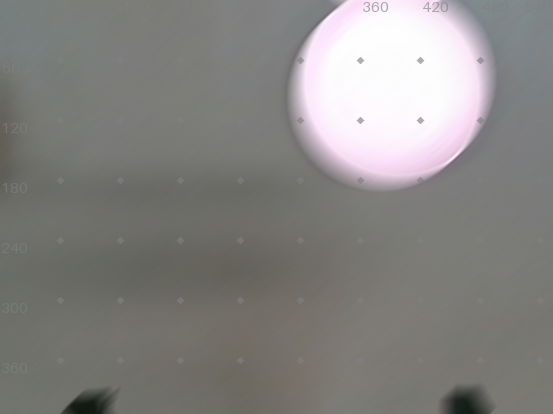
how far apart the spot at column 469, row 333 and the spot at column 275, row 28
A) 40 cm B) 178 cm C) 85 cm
A) 40 cm
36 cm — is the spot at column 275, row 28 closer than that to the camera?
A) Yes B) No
B) No
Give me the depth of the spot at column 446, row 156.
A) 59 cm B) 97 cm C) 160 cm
A) 59 cm
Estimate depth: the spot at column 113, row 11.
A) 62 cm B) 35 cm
A) 62 cm
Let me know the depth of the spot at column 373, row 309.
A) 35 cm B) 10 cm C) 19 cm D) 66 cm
D) 66 cm
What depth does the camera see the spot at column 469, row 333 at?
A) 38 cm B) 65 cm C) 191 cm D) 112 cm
B) 65 cm
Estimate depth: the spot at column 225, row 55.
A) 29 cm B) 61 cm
B) 61 cm
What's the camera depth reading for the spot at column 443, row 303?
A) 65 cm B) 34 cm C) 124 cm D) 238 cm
A) 65 cm
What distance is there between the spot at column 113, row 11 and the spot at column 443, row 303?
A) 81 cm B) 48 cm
B) 48 cm
